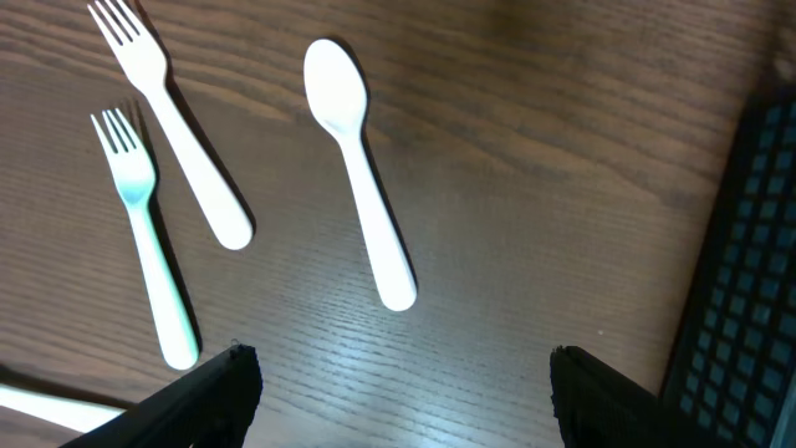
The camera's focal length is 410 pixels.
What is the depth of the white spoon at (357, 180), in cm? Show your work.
True size ≈ 16.0 cm
Edge pixels: (322, 40), (391, 309)
Size in the image = √((391 − 322)² + (309 − 40)²) = 278 px
Depth = focal length × true size ÷ size in the image = 410 × 16.0 ÷ 278 = 23.6 cm
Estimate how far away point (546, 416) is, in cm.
25.0
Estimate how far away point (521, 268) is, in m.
0.242
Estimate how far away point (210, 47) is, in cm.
23.8
